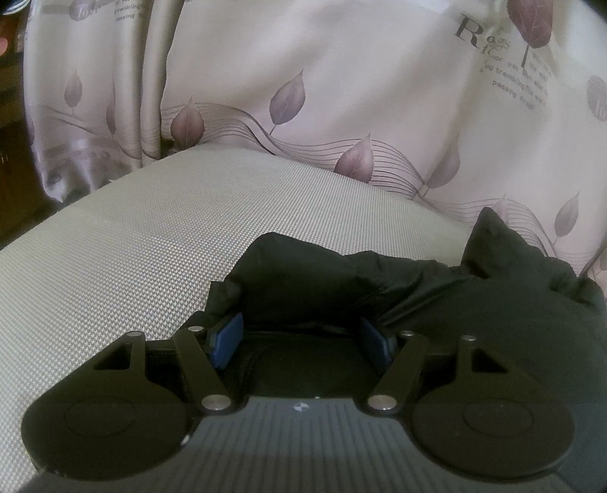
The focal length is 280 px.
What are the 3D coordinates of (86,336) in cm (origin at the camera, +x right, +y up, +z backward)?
(-13.2, -5.2, -13.0)

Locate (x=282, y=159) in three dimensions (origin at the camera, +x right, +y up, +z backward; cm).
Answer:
(-2.8, 14.4, -41.9)

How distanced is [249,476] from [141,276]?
17.9cm

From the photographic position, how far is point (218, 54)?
307mm

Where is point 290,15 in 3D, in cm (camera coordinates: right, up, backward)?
(-1.3, 31.8, -27.8)

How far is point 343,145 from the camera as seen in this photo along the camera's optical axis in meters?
0.391

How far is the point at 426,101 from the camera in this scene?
1.027 ft

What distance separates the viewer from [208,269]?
7.99 inches

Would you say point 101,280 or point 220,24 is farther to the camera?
point 220,24

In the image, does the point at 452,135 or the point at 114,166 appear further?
the point at 114,166

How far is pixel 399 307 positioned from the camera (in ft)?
0.464

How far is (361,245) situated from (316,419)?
0.232 metres

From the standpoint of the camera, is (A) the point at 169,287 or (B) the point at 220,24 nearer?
(A) the point at 169,287

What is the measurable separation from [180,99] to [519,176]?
20.58 inches

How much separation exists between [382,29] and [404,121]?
0.449ft

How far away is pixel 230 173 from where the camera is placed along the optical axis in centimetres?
34.3

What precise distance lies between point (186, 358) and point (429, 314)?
0.400 feet

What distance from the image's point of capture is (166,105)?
0.352m

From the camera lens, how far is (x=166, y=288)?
179mm

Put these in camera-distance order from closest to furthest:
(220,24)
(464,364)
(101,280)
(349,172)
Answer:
(464,364), (101,280), (220,24), (349,172)

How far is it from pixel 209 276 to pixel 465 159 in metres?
0.349

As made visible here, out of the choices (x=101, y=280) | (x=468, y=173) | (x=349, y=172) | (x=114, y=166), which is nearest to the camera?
(x=101, y=280)

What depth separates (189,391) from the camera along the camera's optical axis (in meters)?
0.063
